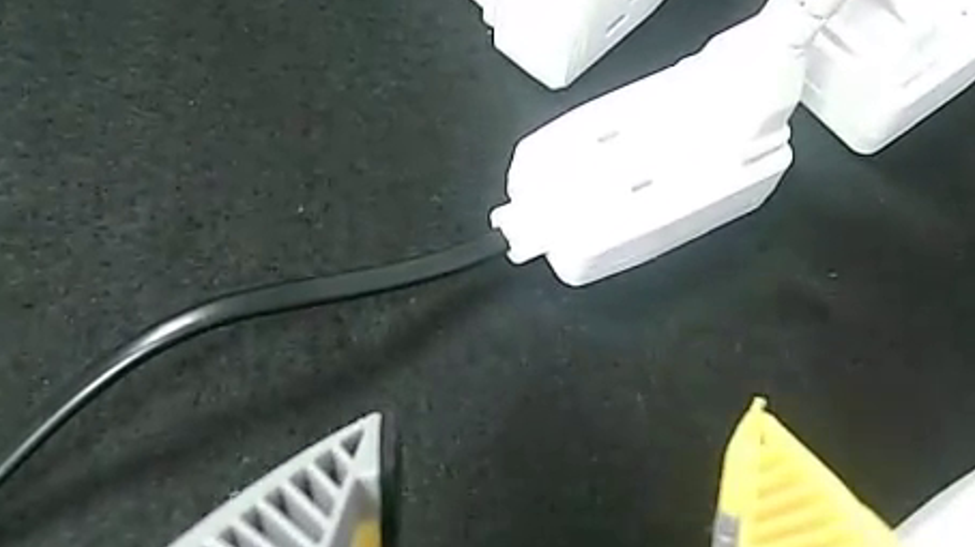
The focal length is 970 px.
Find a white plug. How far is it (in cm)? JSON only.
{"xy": [679, 151], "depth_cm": 18.3}
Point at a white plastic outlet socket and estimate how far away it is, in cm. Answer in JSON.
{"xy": [937, 5], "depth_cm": 18.2}
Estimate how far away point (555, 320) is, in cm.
19.2
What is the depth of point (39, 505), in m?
0.175
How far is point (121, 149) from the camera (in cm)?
20.7
